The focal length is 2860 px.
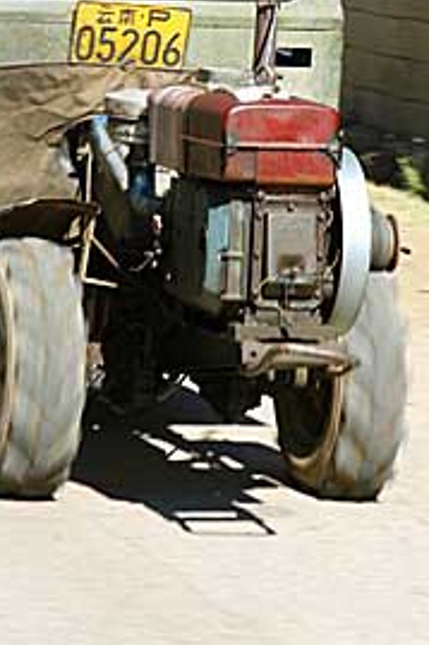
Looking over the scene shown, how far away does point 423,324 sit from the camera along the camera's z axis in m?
10.6

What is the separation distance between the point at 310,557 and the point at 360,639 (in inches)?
28.9

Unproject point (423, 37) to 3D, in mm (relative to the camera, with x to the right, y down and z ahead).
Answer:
(1016, -1387, 13880)

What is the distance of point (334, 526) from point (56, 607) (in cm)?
116

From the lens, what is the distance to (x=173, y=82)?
804cm

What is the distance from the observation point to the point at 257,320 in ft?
24.0

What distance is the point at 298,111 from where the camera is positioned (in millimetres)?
7188

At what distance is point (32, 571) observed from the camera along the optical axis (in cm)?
707

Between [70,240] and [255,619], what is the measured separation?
148 cm

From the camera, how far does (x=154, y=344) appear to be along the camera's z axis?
8.03 metres

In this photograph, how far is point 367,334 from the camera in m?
7.69

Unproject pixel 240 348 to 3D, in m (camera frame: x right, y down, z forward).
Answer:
(0.07, 0.07, 7.44)

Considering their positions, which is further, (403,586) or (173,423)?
(173,423)

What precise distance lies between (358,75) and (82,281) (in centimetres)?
720

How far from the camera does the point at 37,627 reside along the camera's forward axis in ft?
21.7

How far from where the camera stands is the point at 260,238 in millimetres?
7199

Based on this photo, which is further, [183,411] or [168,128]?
[183,411]

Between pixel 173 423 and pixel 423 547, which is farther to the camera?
pixel 173 423

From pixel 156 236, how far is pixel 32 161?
1.68 ft

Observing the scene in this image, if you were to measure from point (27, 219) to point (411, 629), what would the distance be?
1756 millimetres

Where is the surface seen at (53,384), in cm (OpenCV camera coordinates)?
(-42, 16, 744)
